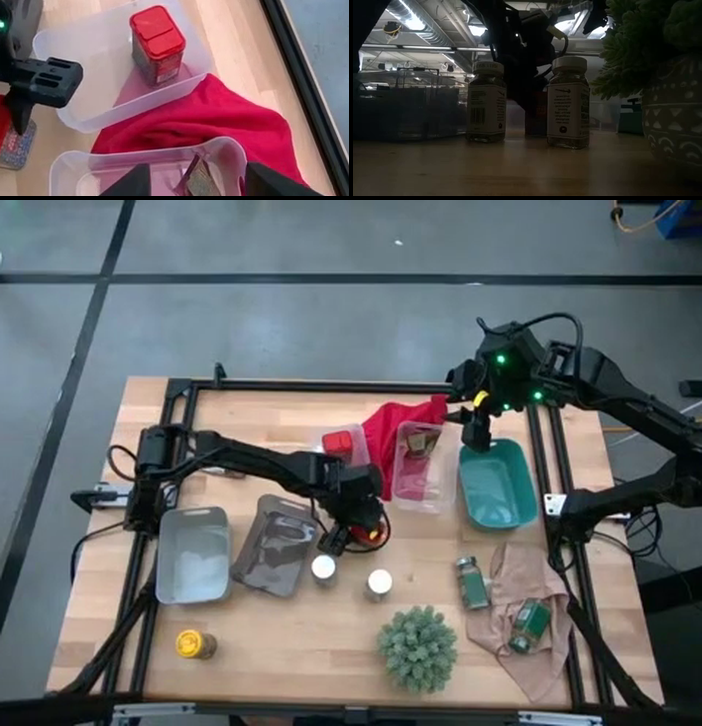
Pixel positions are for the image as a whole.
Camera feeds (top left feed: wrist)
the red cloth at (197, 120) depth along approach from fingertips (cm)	25.4
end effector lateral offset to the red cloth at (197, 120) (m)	right: 0.026
